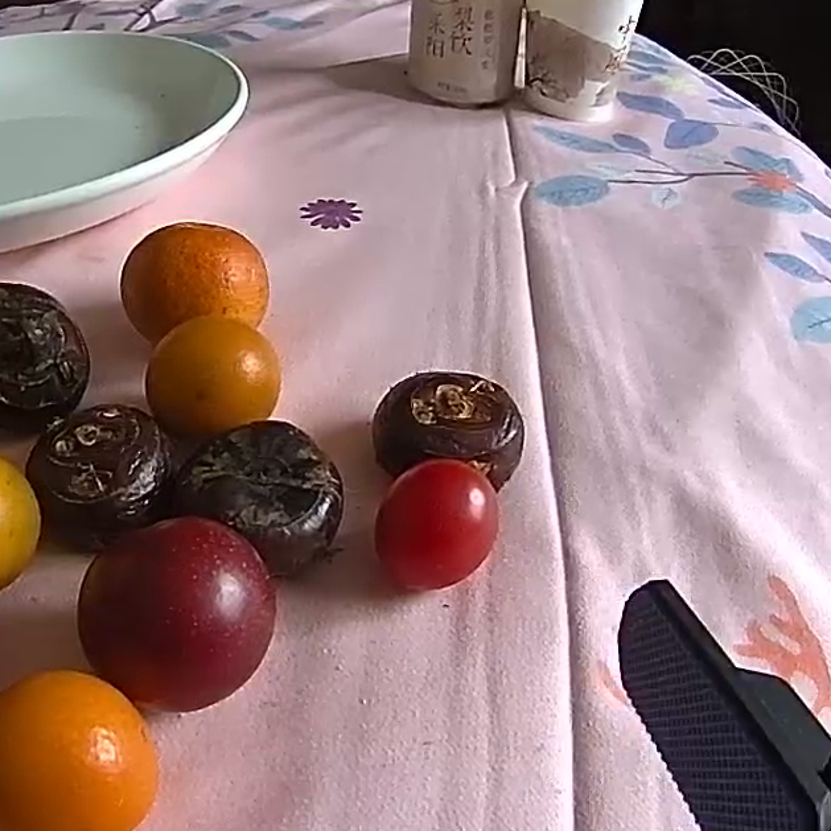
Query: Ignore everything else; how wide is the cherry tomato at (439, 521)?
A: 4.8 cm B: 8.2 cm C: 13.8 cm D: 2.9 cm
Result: D
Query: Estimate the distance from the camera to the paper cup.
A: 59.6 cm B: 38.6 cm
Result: B
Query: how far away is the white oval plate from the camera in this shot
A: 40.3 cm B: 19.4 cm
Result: A
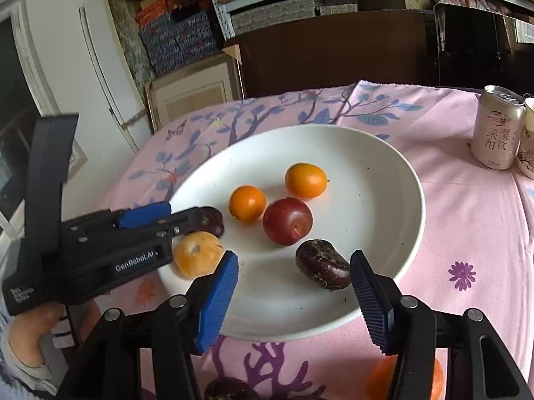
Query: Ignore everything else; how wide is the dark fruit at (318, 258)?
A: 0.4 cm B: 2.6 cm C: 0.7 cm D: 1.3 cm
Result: B
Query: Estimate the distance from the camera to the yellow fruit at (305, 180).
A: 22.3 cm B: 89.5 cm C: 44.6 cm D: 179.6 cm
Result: A
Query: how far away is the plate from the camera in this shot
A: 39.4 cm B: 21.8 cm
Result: B
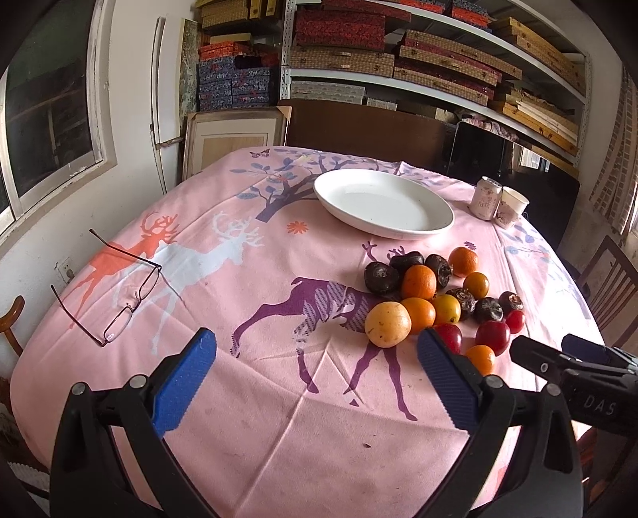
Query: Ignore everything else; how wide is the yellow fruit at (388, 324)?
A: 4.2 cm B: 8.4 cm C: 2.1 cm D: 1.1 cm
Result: A
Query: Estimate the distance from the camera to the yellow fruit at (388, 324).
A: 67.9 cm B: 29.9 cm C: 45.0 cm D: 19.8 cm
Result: D
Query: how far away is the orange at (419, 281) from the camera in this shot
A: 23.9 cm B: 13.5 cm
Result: A
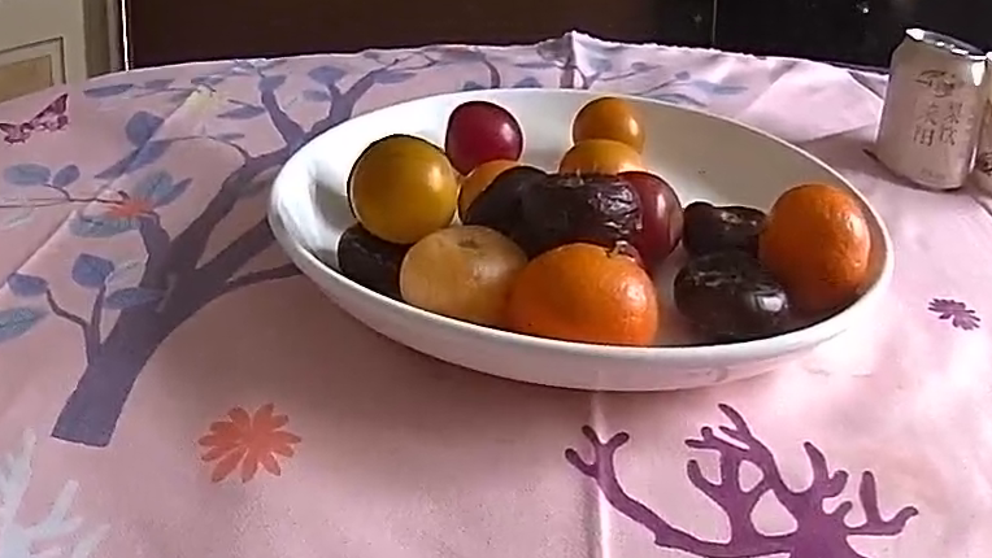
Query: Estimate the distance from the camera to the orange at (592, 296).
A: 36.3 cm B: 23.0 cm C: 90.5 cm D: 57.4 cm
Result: B
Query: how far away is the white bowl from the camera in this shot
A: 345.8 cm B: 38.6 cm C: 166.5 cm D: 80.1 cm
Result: B
